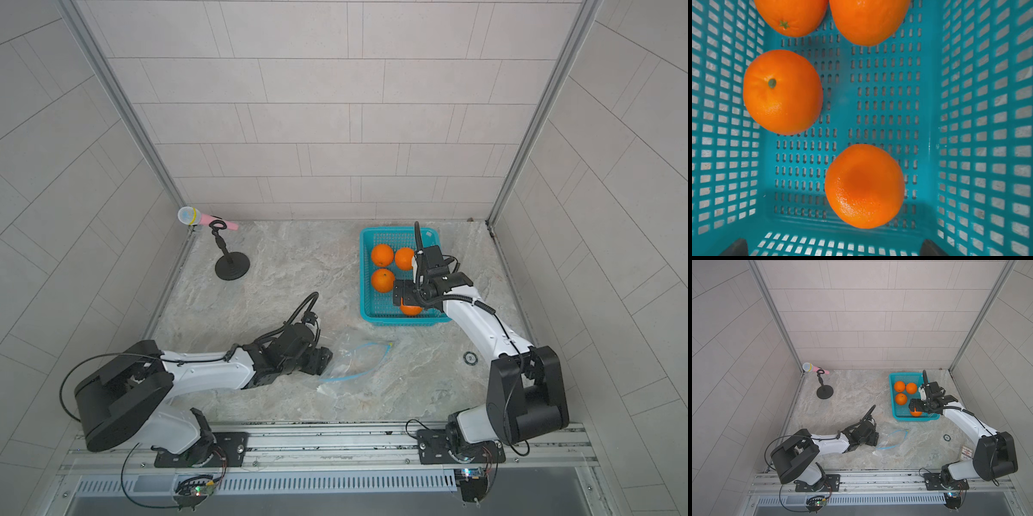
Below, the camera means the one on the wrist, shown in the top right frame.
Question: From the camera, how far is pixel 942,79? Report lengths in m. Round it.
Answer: 0.20m

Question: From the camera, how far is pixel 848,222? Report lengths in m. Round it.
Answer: 0.15m

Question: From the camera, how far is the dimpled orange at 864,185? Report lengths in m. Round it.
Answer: 0.14m

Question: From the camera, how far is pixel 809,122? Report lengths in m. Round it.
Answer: 0.17m

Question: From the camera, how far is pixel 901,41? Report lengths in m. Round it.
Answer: 0.22m

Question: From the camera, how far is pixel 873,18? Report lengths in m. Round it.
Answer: 0.16m

